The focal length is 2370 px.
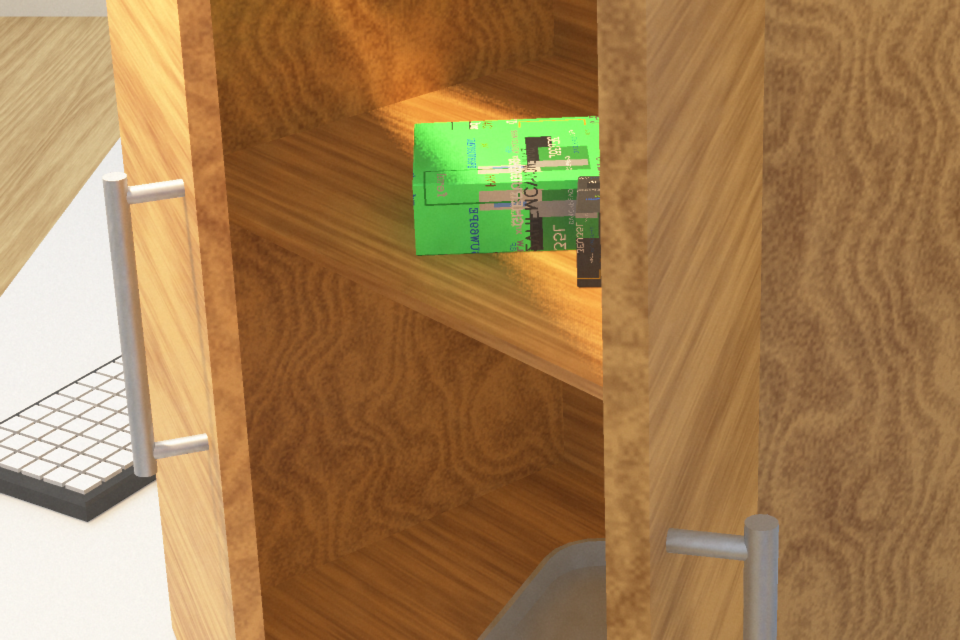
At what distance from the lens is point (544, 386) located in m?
1.490

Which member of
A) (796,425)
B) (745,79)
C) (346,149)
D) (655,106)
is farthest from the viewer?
(346,149)

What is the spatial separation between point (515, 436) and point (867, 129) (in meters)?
0.578

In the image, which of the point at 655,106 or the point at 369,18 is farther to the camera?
the point at 369,18

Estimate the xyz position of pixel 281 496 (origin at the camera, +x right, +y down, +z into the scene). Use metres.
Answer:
(-0.115, 0.102, 1.375)

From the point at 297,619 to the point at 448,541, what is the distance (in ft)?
0.393

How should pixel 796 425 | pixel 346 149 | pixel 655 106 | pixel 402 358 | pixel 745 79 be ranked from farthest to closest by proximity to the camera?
pixel 402 358 → pixel 346 149 → pixel 796 425 → pixel 745 79 → pixel 655 106

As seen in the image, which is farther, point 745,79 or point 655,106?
point 745,79

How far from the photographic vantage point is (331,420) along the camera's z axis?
1382 millimetres

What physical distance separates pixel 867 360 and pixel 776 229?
0.094m

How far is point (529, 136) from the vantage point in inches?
46.32

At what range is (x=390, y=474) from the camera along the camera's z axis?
1426 mm

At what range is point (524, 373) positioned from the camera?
1.475m

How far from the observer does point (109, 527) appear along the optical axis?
4.844ft

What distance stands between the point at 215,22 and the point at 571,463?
1.372 feet

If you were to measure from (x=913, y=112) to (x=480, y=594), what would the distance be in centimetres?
51.3

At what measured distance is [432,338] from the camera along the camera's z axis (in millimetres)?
1415

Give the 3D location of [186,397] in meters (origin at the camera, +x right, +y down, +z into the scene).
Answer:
(-0.143, 0.038, 1.158)

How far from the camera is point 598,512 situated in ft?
4.785

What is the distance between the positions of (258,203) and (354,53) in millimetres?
142

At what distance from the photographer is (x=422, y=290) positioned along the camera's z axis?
43.36 inches

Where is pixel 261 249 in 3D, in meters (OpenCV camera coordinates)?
(-0.121, -0.039, 1.310)

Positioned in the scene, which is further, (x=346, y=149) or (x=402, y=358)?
(x=402, y=358)
